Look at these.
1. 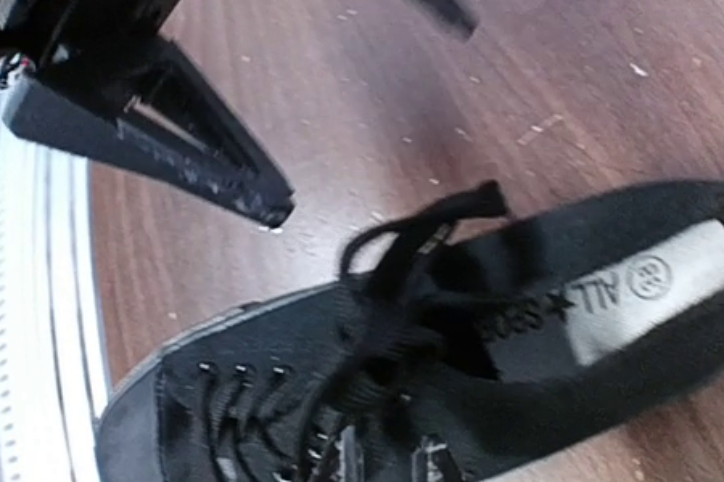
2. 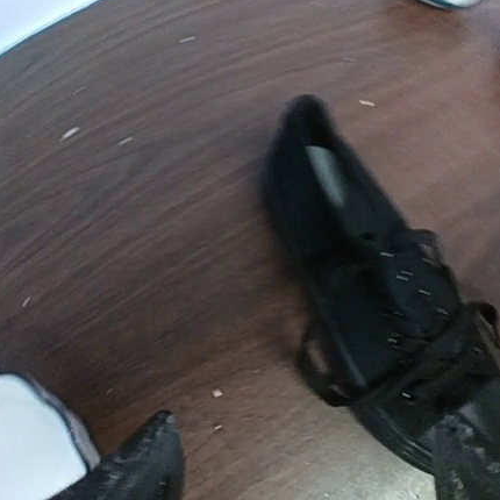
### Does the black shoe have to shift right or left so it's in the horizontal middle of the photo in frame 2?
Left

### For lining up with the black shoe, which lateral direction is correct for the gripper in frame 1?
Right

